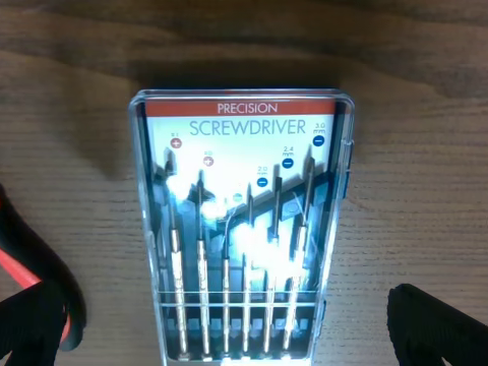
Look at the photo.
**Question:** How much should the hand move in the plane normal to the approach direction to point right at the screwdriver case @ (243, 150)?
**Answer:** 0.007 m right, 0.030 m up.

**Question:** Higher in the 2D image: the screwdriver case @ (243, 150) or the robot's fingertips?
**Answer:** The screwdriver case @ (243, 150).

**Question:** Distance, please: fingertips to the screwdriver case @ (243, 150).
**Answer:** About 0.052 m.

